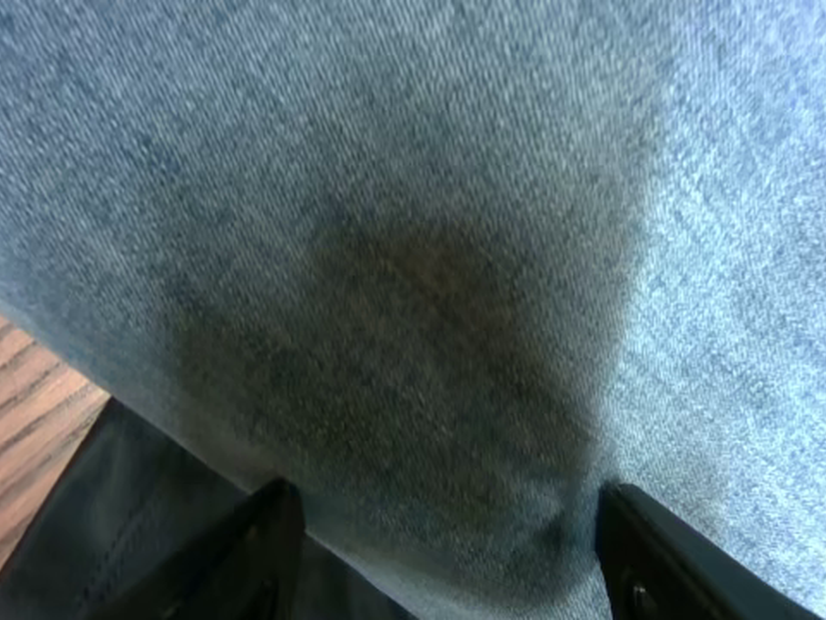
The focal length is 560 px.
Would a 28 mm advance of the TCP along its approach vector fall short of the denim near 479,255? Yes or no? No.
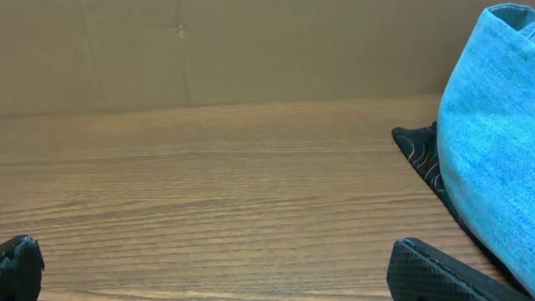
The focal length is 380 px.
Would a 400 mm advance of the TCP along its approach vector fall short of the denim near 513,103? Yes or no? No.
